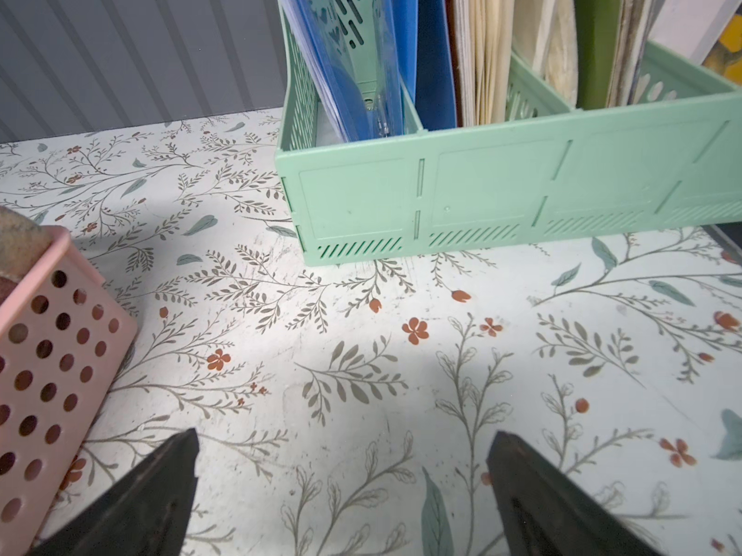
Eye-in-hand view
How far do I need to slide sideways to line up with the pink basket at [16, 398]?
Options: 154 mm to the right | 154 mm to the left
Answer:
154 mm to the left
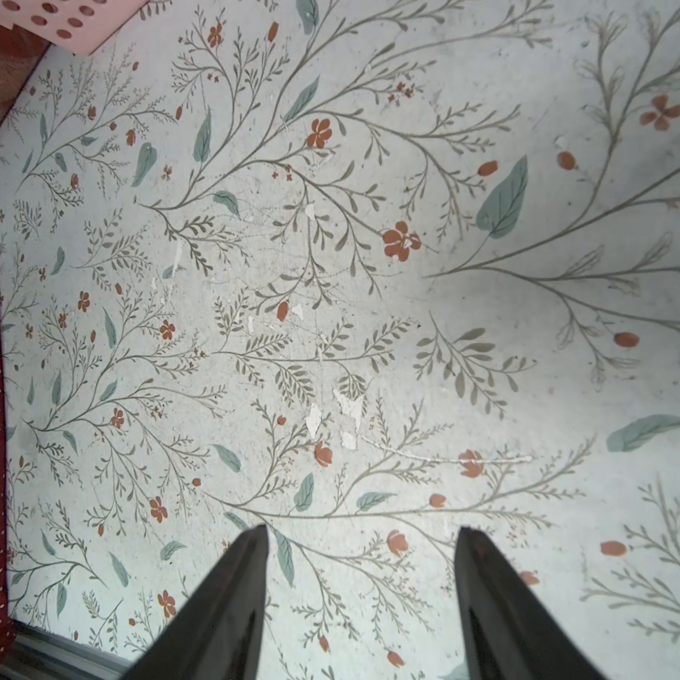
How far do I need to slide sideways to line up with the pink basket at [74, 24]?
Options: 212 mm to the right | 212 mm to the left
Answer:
212 mm to the left
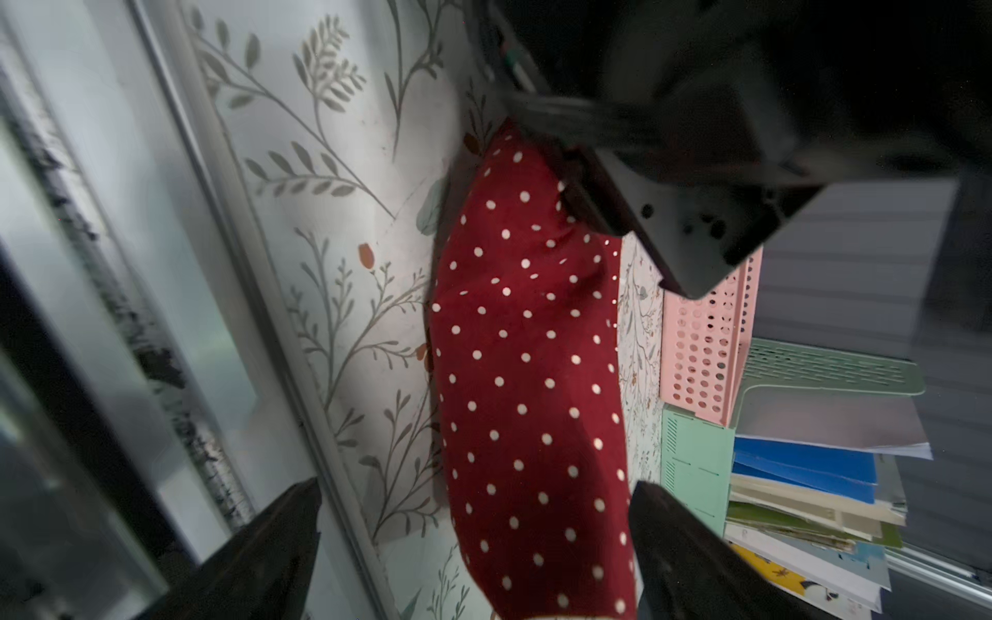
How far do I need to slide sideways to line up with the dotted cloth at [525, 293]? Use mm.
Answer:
14 mm to the right
